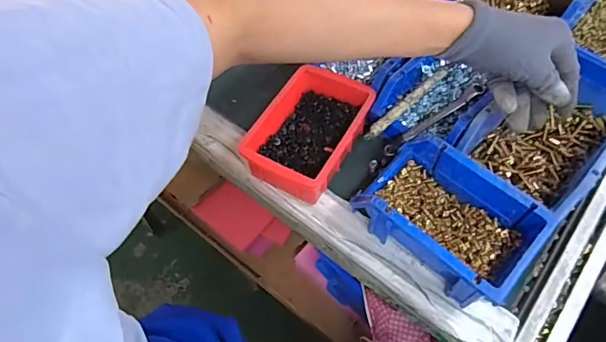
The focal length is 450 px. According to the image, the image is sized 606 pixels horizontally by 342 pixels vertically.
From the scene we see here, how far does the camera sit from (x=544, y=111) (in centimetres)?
44.0

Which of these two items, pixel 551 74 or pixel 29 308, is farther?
pixel 551 74

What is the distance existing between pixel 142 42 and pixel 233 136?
300mm

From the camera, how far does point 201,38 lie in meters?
0.28

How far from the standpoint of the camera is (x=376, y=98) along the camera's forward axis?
50.5 centimetres

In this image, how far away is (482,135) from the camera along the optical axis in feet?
1.61

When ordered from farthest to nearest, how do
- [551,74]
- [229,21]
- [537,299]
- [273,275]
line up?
[273,275] → [537,299] → [551,74] → [229,21]

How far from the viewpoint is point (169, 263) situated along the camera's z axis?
1254 millimetres

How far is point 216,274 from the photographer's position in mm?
1242

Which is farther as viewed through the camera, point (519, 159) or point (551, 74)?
point (519, 159)

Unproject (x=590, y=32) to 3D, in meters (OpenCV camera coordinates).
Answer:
(0.331, -0.159, 0.513)

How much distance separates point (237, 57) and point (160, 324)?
0.33m

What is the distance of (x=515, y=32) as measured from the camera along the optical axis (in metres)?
0.38

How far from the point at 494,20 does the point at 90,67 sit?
0.31m

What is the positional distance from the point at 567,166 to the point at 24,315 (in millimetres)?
506

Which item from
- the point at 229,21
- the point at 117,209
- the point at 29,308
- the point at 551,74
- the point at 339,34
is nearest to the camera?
the point at 29,308

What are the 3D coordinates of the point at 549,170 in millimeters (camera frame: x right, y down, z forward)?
(267, 0, 484)

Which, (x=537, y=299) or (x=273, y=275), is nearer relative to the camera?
(x=537, y=299)

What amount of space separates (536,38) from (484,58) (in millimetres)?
52

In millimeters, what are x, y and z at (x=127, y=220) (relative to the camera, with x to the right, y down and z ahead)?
(-93, 26, 238)

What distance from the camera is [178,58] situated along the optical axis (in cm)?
26.5

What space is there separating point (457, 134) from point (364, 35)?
0.17 meters

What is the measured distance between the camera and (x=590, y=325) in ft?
3.70
